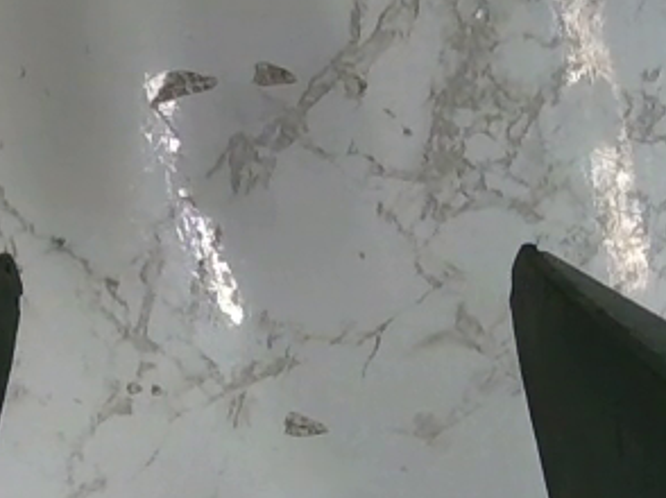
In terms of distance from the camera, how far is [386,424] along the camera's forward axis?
0.231 m

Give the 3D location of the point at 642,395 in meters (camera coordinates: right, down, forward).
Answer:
(0.034, 0.016, 0.102)

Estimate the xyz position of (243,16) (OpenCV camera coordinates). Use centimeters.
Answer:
(-2.0, -5.1, 18.9)

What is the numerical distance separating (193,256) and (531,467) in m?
0.104

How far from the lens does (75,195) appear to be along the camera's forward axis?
0.664 ft

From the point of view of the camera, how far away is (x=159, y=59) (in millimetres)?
192

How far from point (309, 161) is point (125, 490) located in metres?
0.101

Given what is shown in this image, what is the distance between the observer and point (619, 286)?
0.220 m

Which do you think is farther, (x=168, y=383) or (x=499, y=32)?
(x=168, y=383)

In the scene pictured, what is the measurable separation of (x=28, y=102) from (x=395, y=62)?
83 millimetres

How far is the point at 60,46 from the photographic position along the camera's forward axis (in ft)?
0.620

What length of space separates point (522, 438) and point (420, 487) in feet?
0.096

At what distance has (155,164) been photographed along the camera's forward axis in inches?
7.91

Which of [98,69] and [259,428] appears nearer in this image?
[98,69]

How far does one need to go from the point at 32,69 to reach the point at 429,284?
105 mm

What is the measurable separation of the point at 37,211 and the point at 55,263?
0.045 ft

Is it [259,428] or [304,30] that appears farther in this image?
[259,428]

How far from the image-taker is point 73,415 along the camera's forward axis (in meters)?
0.225

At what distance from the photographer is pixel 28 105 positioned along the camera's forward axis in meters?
0.193

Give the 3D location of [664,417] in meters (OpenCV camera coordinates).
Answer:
(0.034, 0.017, 0.097)

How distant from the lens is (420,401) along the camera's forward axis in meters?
0.229
